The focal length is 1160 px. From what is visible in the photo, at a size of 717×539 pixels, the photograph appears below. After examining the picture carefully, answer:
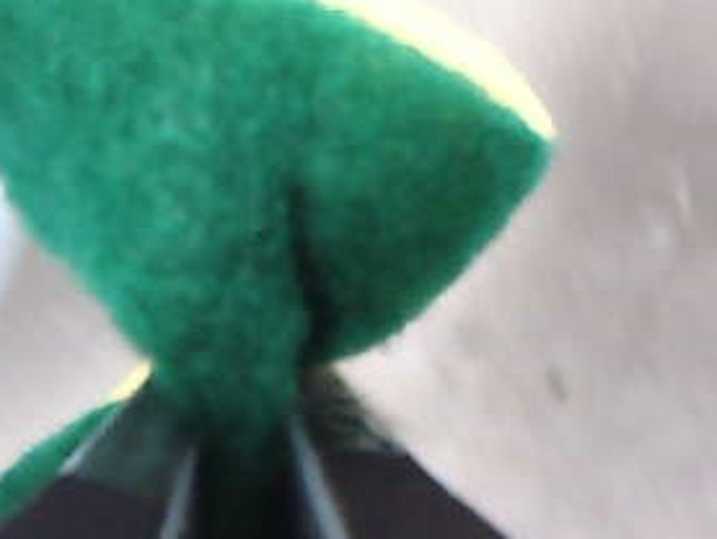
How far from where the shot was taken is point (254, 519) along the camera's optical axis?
0.371ft

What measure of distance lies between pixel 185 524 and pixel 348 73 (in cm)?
4.5

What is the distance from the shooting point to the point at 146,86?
4.32 inches

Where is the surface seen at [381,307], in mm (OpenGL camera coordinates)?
(2, -4, -119)

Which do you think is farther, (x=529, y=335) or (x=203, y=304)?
(x=529, y=335)

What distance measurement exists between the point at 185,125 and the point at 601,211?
0.688 feet

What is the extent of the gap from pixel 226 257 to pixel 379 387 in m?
0.193

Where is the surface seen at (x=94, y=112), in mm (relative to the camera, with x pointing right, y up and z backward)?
(-25, 15, -110)

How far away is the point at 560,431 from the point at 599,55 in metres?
0.098

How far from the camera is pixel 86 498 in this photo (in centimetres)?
9.3

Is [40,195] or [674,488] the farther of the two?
[674,488]

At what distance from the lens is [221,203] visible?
0.110 meters

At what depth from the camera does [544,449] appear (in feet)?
0.970

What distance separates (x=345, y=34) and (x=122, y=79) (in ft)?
0.073

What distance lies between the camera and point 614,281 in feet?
0.988

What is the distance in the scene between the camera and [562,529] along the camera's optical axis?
0.961ft

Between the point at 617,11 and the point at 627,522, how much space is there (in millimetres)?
129

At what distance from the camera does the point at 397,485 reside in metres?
0.099

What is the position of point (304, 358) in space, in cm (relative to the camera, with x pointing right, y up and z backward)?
(-0.5, -0.9, -11.7)

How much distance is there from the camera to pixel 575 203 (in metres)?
0.305
